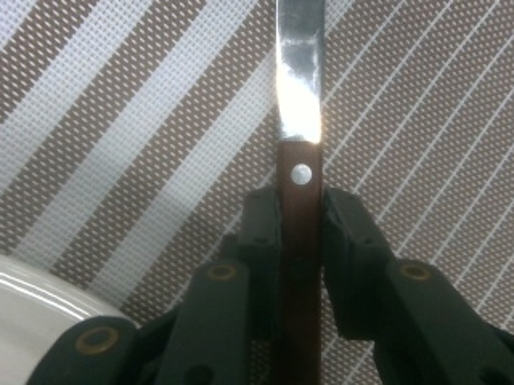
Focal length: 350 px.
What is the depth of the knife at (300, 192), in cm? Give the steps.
Real span ≈ 1.1 cm
Edges: (279, 192), (320, 192)
Span in the image = 320 - 279 = 41 px
Depth = focal length · real span / span in the image = 350 · 1.1 / 41 = 9.4 cm
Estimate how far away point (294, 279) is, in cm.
8.7
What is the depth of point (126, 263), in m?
0.107
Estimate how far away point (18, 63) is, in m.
0.098
